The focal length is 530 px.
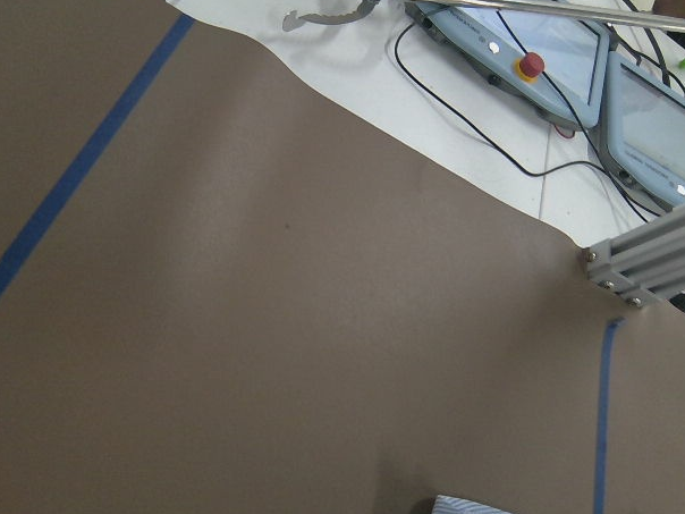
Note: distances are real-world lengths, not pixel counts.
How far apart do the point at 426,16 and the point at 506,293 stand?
1.256ft

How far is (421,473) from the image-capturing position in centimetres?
31.0

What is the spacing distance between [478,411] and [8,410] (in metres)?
0.266

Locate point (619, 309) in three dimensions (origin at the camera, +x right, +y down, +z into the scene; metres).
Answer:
(0.236, 0.044, 0.450)

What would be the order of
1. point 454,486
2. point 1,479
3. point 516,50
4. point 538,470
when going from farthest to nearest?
point 516,50, point 538,470, point 454,486, point 1,479

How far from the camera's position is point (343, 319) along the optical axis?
1.077 feet

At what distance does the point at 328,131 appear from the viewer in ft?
1.250

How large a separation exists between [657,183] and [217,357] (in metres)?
0.648

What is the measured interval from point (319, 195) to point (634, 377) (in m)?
0.297

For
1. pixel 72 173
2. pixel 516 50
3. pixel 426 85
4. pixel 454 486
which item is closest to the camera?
pixel 72 173

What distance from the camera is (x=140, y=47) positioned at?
0.337m

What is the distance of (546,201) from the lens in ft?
2.075

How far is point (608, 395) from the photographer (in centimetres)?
40.6

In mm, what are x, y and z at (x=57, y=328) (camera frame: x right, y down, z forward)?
(-139, 35, 255)

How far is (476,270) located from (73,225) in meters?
0.270

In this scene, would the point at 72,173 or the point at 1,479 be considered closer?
the point at 1,479

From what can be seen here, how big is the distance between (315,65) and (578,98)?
36.0cm

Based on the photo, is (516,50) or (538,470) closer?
(538,470)

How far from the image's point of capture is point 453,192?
0.413m

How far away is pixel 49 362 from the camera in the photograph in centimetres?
24.8

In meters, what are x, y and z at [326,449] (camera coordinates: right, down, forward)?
(-0.009, 0.107, 0.291)

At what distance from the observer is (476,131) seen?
2.019 feet

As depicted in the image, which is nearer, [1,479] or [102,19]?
[1,479]
